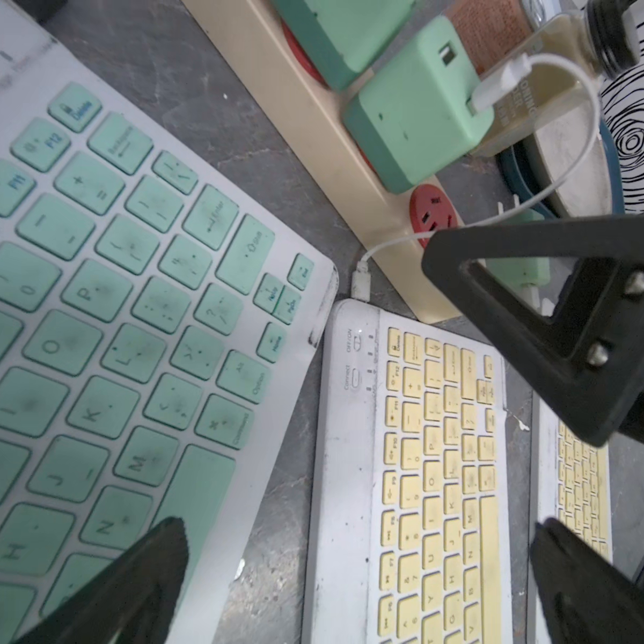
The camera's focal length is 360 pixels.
> Is 72 mm more than the distance from the fingertips to the green charger @ (x=413, y=124)?
no
> pointing at the power strip @ (x=241, y=25): required horizontal and vertical move
(Unit: mm)
left: 46 mm, up: 122 mm
> Along the gripper's forward direction, how far do the fingertips have left to the power strip @ (x=241, y=25)? (Unit: mm)
111 mm
